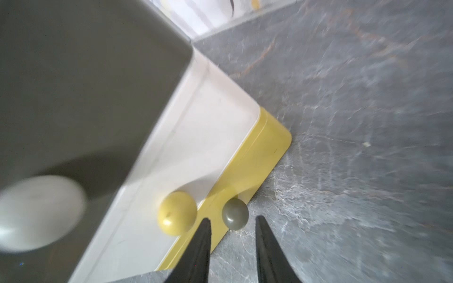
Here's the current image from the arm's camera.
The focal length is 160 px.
The yellow knob at x=177, y=213 sits 107 millimetres from the camera.
To grasp the grey knob at x=235, y=214, the gripper must open about 27 millimetres.
Looking through the camera, the grey knob at x=235, y=214 is about 155 millimetres away.
